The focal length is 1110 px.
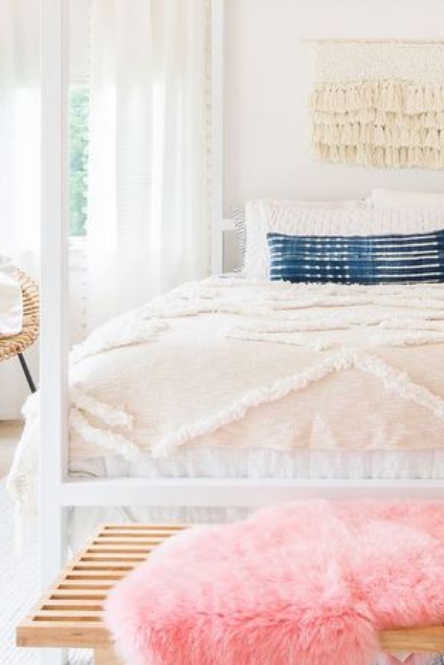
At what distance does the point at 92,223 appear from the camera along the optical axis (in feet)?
15.2

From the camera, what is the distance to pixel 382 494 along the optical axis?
2.28 m

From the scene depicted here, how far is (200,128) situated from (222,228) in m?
0.45

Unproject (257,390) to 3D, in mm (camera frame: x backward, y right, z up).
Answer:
(-2308, 73, -120)

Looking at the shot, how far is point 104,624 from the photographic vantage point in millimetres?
1731

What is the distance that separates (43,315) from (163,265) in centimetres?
238

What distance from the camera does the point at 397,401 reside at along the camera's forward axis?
7.51 feet

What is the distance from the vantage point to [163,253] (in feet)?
15.2

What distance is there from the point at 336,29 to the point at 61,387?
282 centimetres

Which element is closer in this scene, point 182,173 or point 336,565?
point 336,565

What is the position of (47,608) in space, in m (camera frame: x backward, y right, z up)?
(-1.82, -0.28, -0.44)

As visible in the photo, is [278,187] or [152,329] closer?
[152,329]

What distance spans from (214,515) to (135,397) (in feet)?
0.97

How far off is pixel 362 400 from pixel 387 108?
256 cm

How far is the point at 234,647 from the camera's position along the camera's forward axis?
1648 millimetres

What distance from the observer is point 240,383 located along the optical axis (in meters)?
2.33

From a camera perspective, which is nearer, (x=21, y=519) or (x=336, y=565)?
(x=336, y=565)

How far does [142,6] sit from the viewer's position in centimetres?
454

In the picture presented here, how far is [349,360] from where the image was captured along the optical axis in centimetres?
233

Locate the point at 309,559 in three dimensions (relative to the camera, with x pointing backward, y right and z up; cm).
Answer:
(-182, 14, -37)

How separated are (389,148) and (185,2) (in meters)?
1.05

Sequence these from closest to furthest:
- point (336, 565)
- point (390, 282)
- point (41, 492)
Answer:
point (336, 565), point (41, 492), point (390, 282)

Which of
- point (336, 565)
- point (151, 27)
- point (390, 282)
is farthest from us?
point (151, 27)
